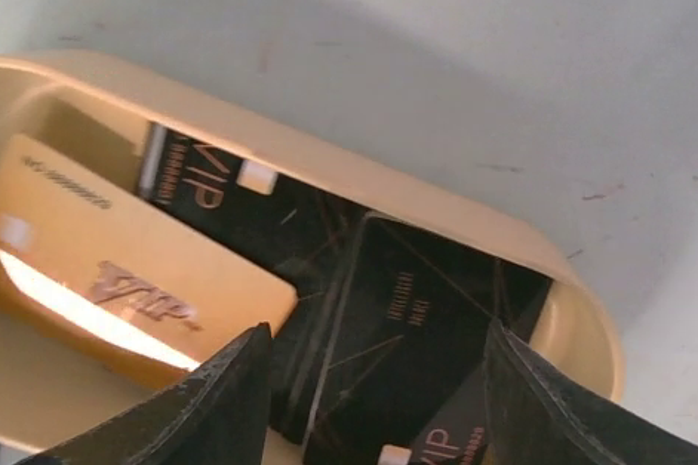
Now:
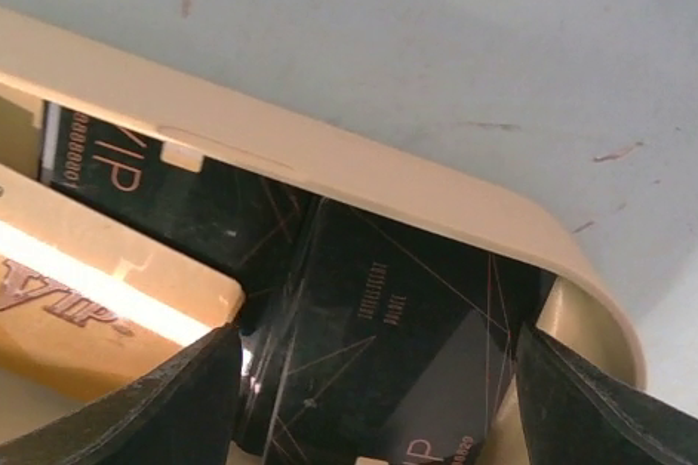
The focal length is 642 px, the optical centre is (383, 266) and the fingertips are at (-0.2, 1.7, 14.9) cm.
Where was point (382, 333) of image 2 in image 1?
[407, 333]
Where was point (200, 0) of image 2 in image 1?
[275, 62]
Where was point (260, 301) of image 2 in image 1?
[307, 304]
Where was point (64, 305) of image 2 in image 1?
[145, 302]
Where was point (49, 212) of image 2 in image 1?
[144, 223]
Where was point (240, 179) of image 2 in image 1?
[301, 200]
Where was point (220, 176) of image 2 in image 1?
[284, 198]
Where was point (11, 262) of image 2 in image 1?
[106, 264]
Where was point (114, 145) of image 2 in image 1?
[202, 171]
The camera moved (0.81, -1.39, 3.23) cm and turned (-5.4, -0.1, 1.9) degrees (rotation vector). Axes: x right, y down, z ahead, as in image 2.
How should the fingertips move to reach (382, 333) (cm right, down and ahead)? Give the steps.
Same point in image 1: (407, 333)
Lens distortion: small
With the camera's turn undone = (407, 333) rotated by (5.4, 0.1, -1.9) degrees = (409, 271)
Parallax in y = 271 - 333 = -62 px
Pixels from centre = 271 - 266 = 5 px
Depth = (focal length · move down - pixels from centre · move ahead) / parallax = (642 · (-1.39) - 5 · 3.23) / (-62) = (-892.38 - 16.15) / (-62) = -908.53 / (-62) = 14.7 cm
Right of the camera = (x - centre x) · depth / focal length = (382 - 383) · 14.7 / 642 = 0.0 cm
Down from the camera = (y - centre y) · depth / focal length = (333 - 266) · 14.7 / 642 = 1.5 cm
Offset = (right, down, depth) - fingertips = (0.0, 1.5, 14.7) - (-0.2, 1.7, 14.9) = (0.2, -0.2, -0.2) cm
Between the fingers? yes
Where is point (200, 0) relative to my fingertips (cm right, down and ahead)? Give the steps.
Same point in image 1: (275, 62)
Lens distortion: small
With the camera's turn undone = (275, 62) rotated by (5.4, 0.1, -1.9) degrees = (264, -3)
Parallax in x = 264 - 200 = 64 px
Pixels from centre = 264 - 383 = -119 px
Depth = (focal length · move right - pixels from centre · move ahead) / parallax = (642 · 0.81 - (-119) · 3.23) / 64 = (520.02 - (-384.37)) / 64 = 904.39 / 64 = 14.1 cm
Right of the camera = (x - centre x) · depth / focal length = (200 - 383) · 14.1 / 642 = -4.0 cm
Down from the camera = (y - centre y) · depth / focal length = (0 - 266) · 14.1 / 642 = -5.8 cm
Offset = (right, down, depth) - fingertips = (-4.0, -5.8, 14.1) - (-0.2, 1.7, 14.9) = (-3.8, -7.5, -0.8) cm
Between the fingers? no
